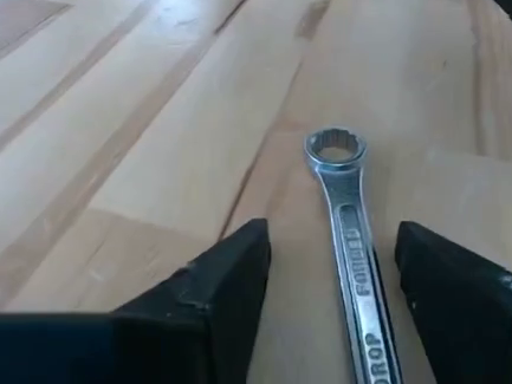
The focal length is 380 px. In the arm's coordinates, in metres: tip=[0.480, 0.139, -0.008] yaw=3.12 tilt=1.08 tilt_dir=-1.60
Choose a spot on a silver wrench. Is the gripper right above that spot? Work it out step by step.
Silver wrench: at (350, 254)
Going straight down, the gripper lands at: (333, 238)
Offset right in the picture ≈ 0.003 m
Offset up in the picture ≈ -0.010 m
Picture right, in the arm's axes = (cos(yaw), sin(yaw)) = (cos(3.12), sin(3.12)) = (-1.000, 0.022)
Picture up, in the arm's axes = (-sin(yaw), cos(yaw)) = (-0.022, -1.000)
Move = offset right × picture right + offset up × picture up = 0.003 × (-1.000, 0.022) + (-0.010) × (-0.022, -1.000) = (-0.003, 0.010) m
New position = tip + move = (0.480, 0.139) + (-0.003, 0.010) = (0.477, 0.149) m
Length of the move = √((-0.003)² + 0.010²) = 0.010 m
Lined up (within 0.02 m)? 0.010 < 0.02, so yes
